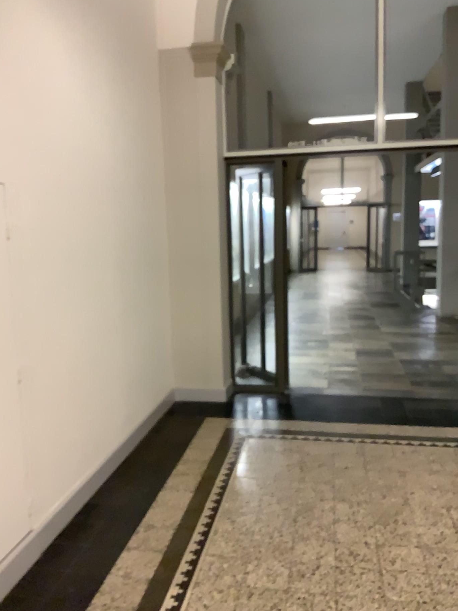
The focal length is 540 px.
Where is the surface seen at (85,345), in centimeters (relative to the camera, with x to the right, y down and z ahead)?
(-84, 23, 316)

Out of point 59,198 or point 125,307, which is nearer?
point 59,198

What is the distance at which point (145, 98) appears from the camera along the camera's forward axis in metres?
4.26

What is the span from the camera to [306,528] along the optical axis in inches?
109

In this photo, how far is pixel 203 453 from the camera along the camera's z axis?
12.2 ft

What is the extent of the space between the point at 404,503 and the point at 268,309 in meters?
2.32

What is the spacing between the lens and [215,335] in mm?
4698

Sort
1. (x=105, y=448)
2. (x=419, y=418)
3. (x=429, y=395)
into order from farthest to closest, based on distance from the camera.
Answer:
1. (x=429, y=395)
2. (x=419, y=418)
3. (x=105, y=448)

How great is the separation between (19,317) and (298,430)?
2.33 m

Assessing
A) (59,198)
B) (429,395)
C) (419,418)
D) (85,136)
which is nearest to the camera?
(59,198)

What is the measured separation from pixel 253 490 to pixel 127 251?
1851mm

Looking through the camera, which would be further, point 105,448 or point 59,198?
point 105,448

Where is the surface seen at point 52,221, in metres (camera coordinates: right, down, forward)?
(-0.90, -0.43, 2.76)

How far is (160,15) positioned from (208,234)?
1.84 meters

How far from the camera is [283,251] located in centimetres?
487

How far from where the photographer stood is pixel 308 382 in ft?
16.1

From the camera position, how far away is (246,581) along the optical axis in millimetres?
2371

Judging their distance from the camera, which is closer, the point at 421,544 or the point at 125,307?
the point at 421,544

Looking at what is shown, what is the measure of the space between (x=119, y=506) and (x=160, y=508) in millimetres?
234

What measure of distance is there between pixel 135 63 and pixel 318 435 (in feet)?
10.0

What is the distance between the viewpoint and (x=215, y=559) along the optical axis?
253cm

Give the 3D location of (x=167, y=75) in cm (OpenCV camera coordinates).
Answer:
(-51, -192, 448)

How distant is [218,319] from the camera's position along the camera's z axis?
184 inches
